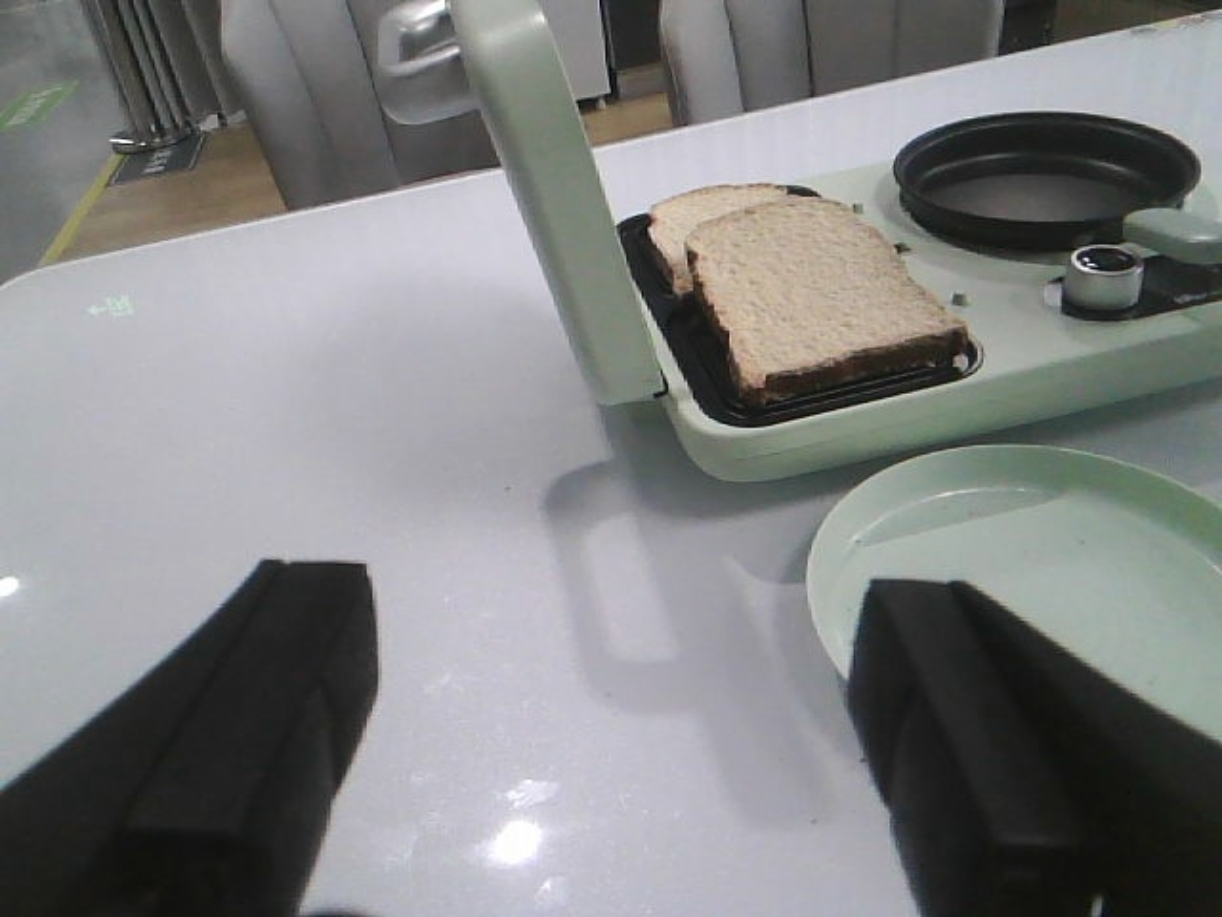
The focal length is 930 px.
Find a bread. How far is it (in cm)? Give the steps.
Position in the image: (812, 300)
Edge pixels: (709, 316), (906, 269)
Apparent span = √((906 - 709)² + (316 - 269)²) = 203 px
True span ≈ 10.1 cm
Distance = focal length × true span / apparent span = 930 × 10.1 / 203 = 46.3 cm
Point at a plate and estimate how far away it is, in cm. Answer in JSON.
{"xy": [1093, 545], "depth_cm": 40.9}
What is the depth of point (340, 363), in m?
0.638
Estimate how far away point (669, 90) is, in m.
1.264
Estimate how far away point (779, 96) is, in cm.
137.4
